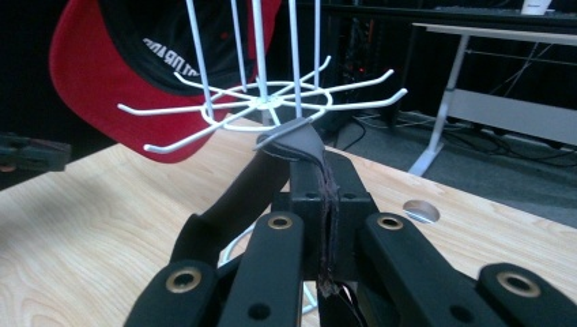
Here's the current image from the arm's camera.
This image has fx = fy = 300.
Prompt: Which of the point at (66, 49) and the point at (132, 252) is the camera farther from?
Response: the point at (132, 252)

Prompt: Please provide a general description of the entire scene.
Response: A black robotic gripper extends over a table, with a dark strip of material at its tip. Beyond it stand a white rack with radiating prongs and a red and black cap. Another table and some cables are visible in the dim background.

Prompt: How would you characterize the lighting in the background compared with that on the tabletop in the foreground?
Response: Darker in the background

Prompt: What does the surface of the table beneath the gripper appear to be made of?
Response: It appears to be made of light-colored wood or a wood-grain laminate.

